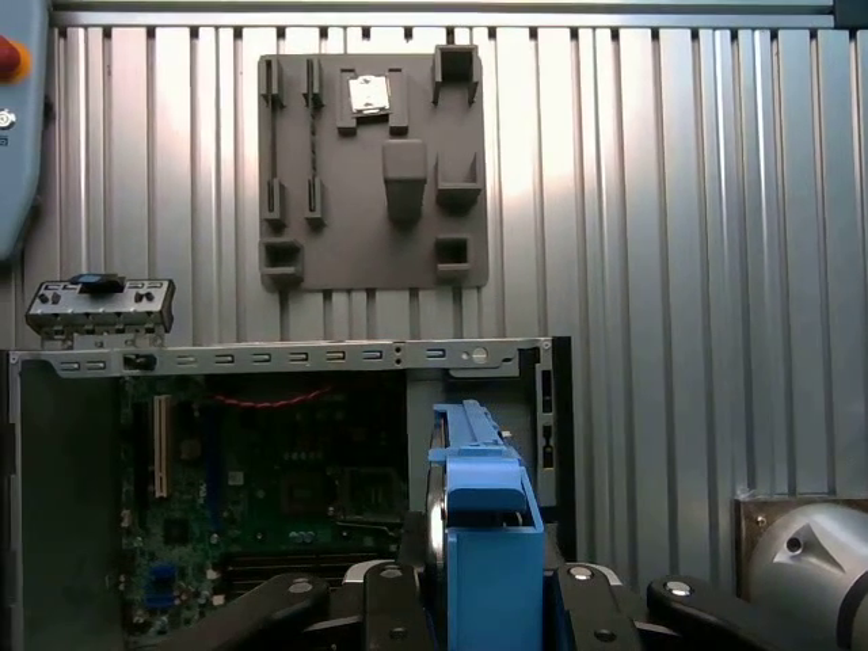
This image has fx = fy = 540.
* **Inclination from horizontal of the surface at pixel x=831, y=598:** 79 deg
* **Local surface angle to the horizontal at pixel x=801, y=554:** 73 deg
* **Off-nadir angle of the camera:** 4 deg
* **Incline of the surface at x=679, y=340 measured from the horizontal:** 0 deg
